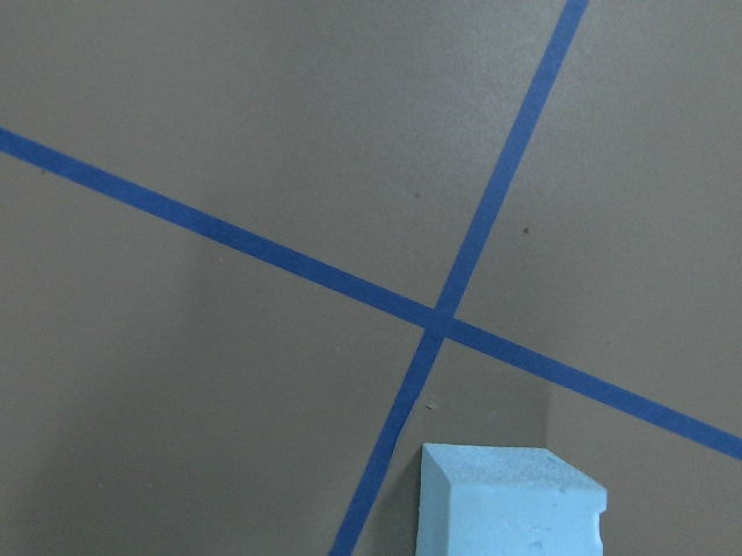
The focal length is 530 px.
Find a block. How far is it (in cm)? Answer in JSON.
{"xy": [490, 500], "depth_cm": 19.2}
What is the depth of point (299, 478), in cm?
24.5
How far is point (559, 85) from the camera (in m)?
0.258
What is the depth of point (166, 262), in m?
0.244
